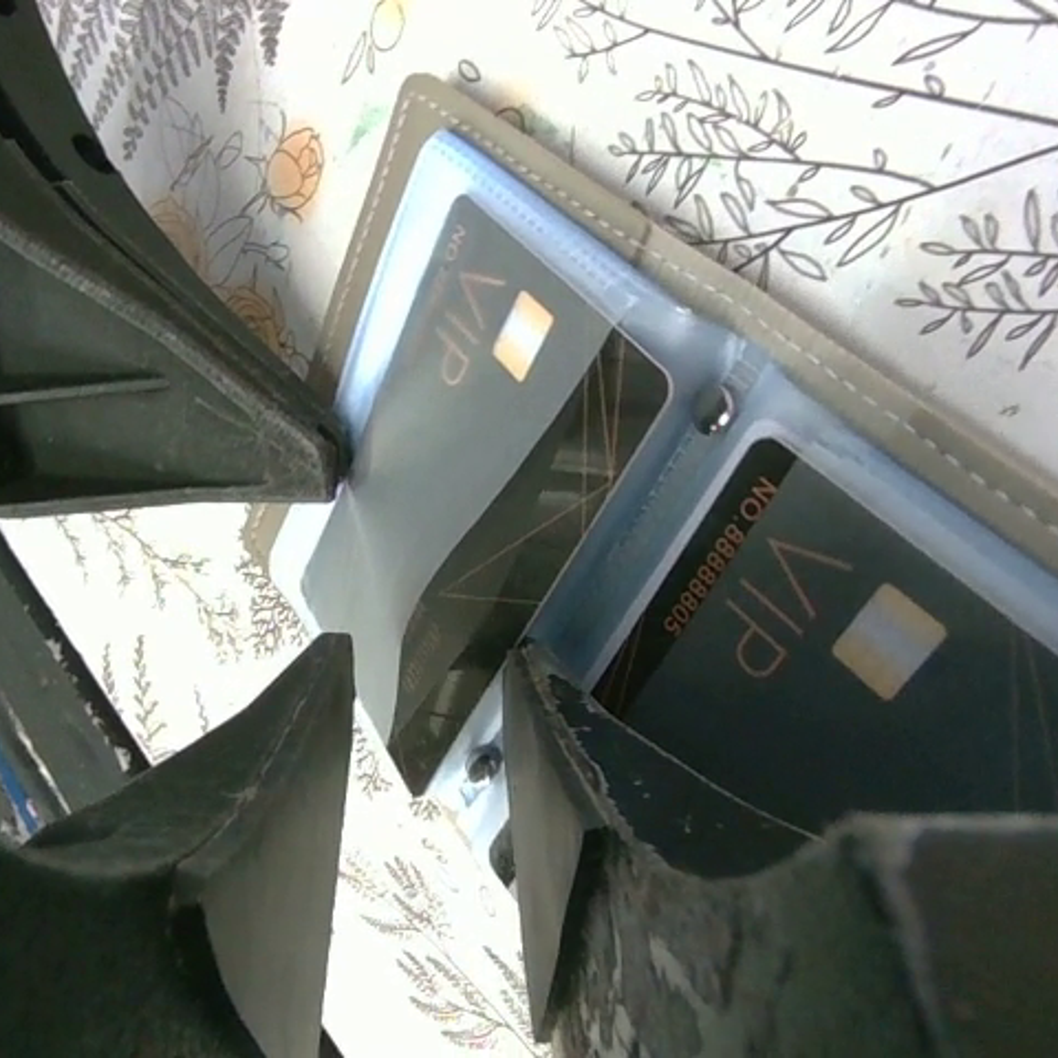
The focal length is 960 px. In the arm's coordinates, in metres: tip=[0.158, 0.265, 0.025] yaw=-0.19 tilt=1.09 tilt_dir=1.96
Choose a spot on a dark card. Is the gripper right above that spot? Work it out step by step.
Dark card: at (821, 671)
Where the gripper would land: (457, 652)
Gap right in the image ≈ 0.057 m
Gap up in the image ≈ 0.003 m
Image right, in the arm's axes = (cos(yaw), sin(yaw)) = (cos(-0.19), sin(-0.19)) = (0.982, -0.189)
Image up, in the arm's axes = (-sin(yaw), cos(yaw)) = (0.189, 0.982)
Move = gap right · image right + gap up · image up = 0.057 · (0.982, -0.189) + 0.003 · (0.189, 0.982) = (0.057, -0.008) m
Goal = tip + move = (0.158, 0.265) + (0.057, -0.008) = (0.215, 0.257) m
Length of the move = √(0.057² + (-0.008)²) = 0.058 m
Lined up (within 0.02 m)? 0.058 ≥ 0.02, so no
